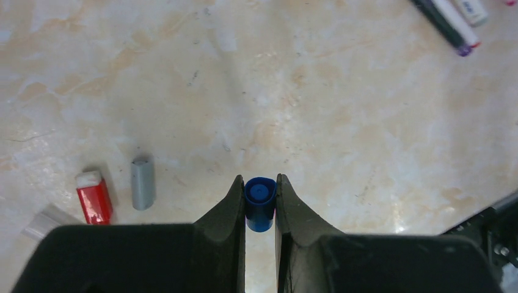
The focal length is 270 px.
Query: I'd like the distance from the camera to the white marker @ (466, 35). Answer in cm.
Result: 21.8 centimetres
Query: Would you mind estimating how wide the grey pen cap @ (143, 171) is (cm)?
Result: 1.4 centimetres
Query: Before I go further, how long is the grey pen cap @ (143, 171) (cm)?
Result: 3.2 centimetres
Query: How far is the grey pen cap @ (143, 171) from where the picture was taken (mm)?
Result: 163 millimetres
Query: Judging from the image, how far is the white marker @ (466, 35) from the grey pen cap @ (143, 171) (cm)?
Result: 27.4 centimetres
